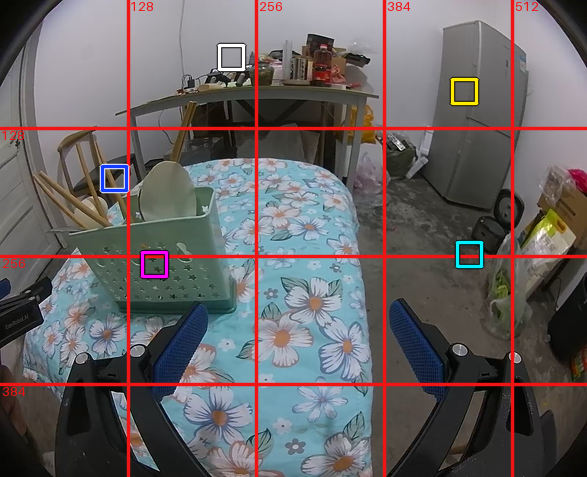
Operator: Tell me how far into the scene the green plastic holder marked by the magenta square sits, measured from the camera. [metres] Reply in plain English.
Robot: It's 0.197m away.
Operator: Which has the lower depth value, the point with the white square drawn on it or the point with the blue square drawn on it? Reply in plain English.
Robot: The point with the blue square drawn on it is in front.
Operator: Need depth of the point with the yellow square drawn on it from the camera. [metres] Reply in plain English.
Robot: Around 1.085m.
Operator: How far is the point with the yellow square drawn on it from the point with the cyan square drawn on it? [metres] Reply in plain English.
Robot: About 1.248m.
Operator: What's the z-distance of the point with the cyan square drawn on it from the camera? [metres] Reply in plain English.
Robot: It's about 1.123m away.
